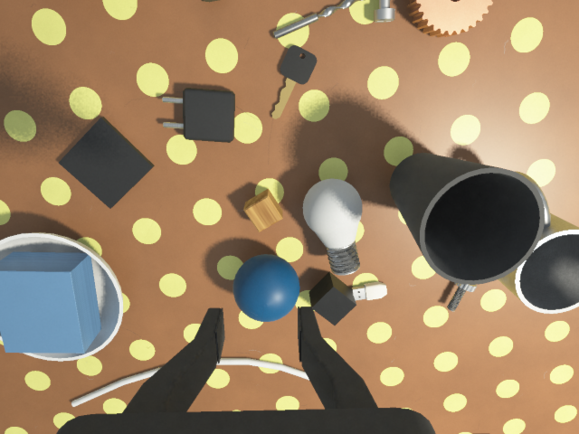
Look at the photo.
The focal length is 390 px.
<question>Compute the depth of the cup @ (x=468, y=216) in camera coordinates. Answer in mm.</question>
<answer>303 millimeters</answer>
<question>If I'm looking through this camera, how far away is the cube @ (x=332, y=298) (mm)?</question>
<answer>342 millimeters</answer>
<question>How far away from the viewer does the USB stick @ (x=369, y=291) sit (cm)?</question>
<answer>36.4 centimeters</answer>
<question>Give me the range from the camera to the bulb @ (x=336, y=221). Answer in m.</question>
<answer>0.297 meters</answer>
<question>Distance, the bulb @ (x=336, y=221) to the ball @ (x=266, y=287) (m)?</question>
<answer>0.075 meters</answer>
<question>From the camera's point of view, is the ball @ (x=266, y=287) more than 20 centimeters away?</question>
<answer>yes</answer>
